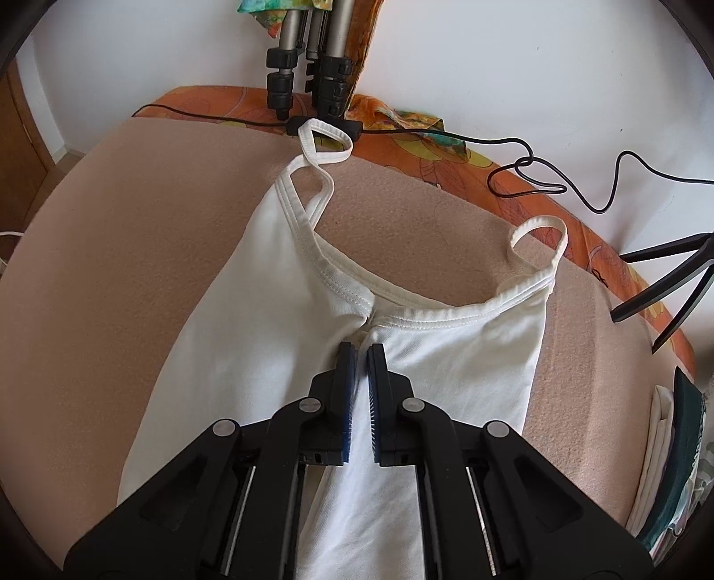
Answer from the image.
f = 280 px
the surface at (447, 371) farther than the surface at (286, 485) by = 0.080 m.
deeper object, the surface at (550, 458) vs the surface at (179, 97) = The surface at (179, 97).
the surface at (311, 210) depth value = 0.161 m.
